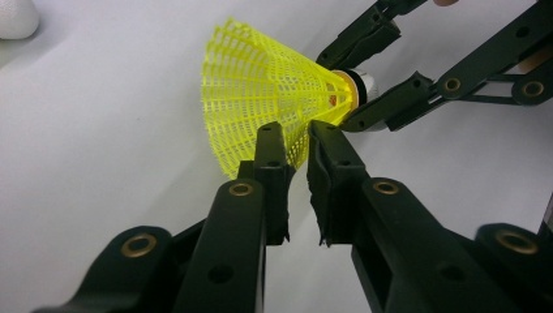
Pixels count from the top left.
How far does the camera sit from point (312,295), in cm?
About 14.5 cm.
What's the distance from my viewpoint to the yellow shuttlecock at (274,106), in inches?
It's 4.8 in away.
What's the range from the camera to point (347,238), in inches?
Depth: 3.4 in.
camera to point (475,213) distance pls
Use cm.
Close to 17.4 cm.
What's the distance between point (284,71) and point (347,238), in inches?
Approximately 2.6 in.
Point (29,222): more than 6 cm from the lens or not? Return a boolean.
True
